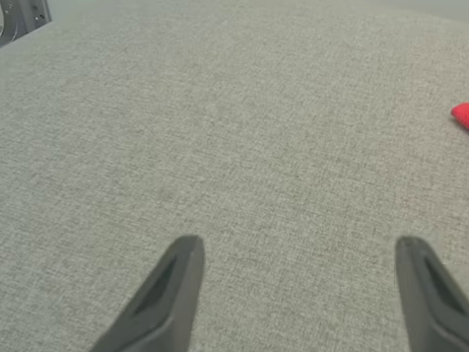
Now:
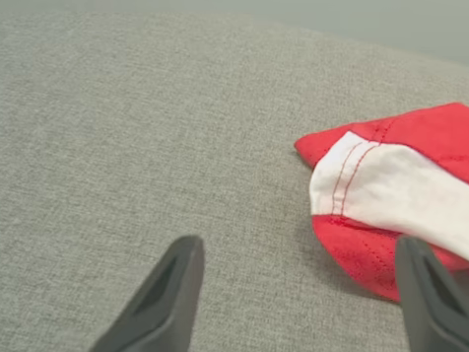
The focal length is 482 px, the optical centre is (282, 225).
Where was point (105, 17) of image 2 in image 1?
[252, 9]
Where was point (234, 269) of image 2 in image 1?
[387, 228]
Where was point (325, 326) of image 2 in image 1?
out of view
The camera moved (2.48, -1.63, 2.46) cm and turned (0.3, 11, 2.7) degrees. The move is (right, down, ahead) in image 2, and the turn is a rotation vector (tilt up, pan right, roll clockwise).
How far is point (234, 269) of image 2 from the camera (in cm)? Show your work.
In image 1: (387, 228)
Lens distortion: small
With the camera's turn undone = (387, 228) rotated by (-0.3, -11, -2.7) degrees = (293, 228)
Shift in x = 293 - 234 = 59 px
Pixels from centre = 293 - 282 = 11 px
Depth = (focal length * move right - pixels from centre * move ahead) / shift = (482 * 2.48 - 11 * 2.46) / 59 = (1195.36 - 27.06) / 59 = 1168.3 / 59 = 19.8 cm
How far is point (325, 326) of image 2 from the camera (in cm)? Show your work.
In image 1: out of view, so can't triangulate
Depth ~ 18.3 cm
